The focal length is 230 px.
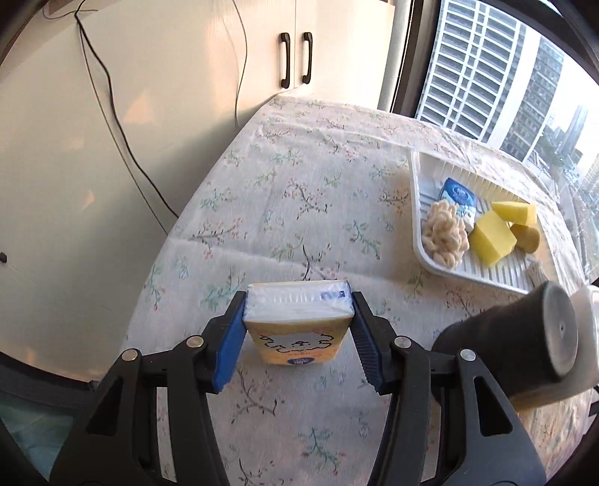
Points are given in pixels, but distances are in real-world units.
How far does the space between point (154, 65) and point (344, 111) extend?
0.356 meters

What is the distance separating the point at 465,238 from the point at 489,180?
0.176m

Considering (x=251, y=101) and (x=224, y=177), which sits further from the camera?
(x=251, y=101)

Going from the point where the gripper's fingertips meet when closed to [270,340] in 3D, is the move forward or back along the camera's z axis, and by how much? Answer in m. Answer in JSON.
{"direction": "back", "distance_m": 0.019}

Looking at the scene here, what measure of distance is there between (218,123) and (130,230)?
11.23 inches

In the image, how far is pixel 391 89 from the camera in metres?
0.649

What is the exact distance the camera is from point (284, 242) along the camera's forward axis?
0.222 meters

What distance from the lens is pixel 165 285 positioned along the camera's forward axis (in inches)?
7.47

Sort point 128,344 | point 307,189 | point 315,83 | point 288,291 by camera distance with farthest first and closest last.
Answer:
point 315,83 > point 307,189 > point 128,344 > point 288,291

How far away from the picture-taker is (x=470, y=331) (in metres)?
0.125

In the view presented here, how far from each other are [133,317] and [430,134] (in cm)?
55.5

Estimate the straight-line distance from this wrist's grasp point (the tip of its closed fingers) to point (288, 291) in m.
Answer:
0.024

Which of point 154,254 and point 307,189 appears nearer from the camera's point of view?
point 307,189

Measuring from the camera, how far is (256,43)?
0.307 metres

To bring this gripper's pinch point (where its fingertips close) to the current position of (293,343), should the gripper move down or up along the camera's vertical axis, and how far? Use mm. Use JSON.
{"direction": "down", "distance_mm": 21}

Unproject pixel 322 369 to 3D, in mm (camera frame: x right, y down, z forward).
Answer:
(19, 100, 157)

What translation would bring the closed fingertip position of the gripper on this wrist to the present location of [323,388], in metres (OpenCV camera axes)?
(0.020, 0.077, 0.017)

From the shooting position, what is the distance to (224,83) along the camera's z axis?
1.094 feet

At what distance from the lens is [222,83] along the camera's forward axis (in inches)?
13.06

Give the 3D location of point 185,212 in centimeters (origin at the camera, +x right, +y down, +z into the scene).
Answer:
(-12.6, -3.0, 23.9)

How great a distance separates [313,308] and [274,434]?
0.117 m

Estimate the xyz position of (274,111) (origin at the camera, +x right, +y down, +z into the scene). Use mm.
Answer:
(-44, -242, 388)

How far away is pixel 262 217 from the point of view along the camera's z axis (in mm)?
239

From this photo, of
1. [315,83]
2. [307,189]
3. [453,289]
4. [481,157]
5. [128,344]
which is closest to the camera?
[128,344]

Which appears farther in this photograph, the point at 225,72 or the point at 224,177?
the point at 225,72

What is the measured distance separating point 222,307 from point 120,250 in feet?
1.275

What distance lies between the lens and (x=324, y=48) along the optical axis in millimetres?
396
